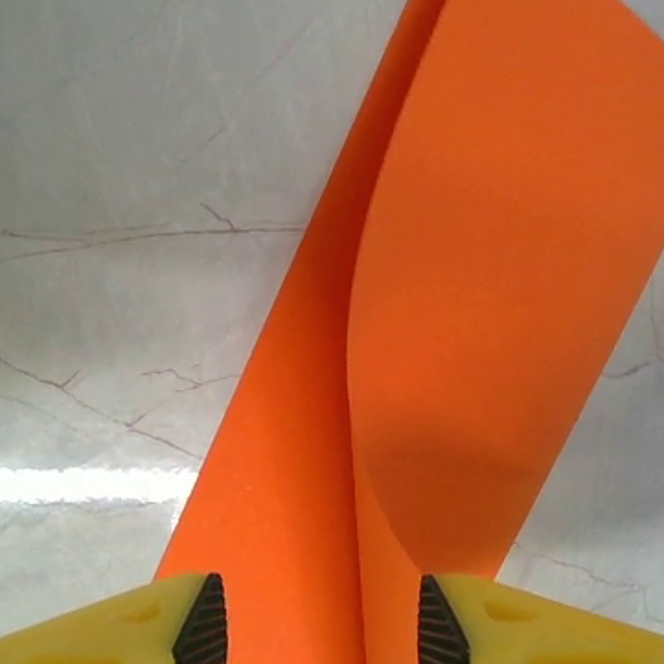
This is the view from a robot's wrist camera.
- From this vantage point, how far off is the orange paper sheet located at (532, 140)?
- 15.3 centimetres
- Give me the in-plane correction for aiming the gripper at the orange paper sheet located at (532, 140).
- right 4.6 centimetres, up 4.3 centimetres
